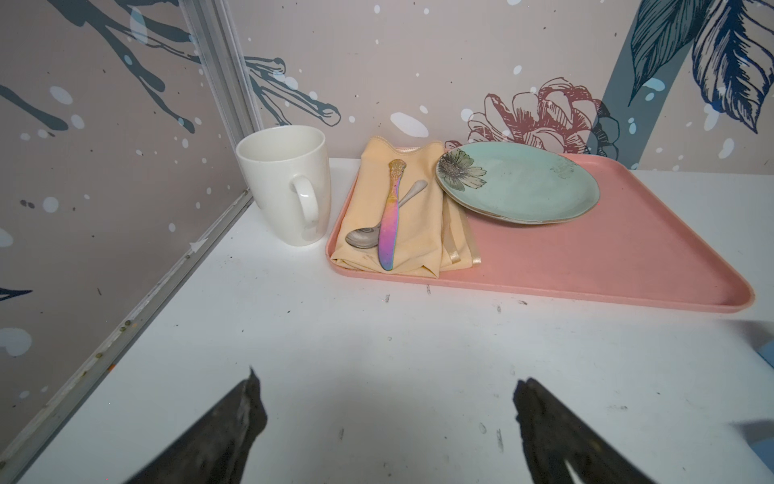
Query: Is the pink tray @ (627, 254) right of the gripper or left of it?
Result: Right, judging by the image.
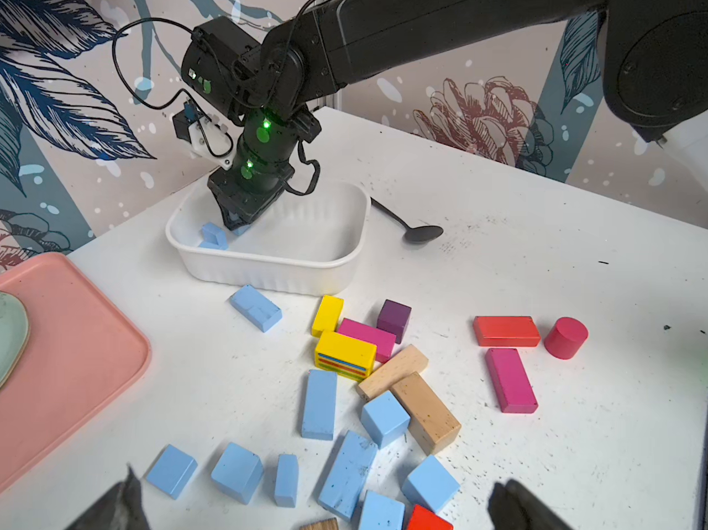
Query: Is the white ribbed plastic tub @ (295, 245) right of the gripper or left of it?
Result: Left, judging by the image.
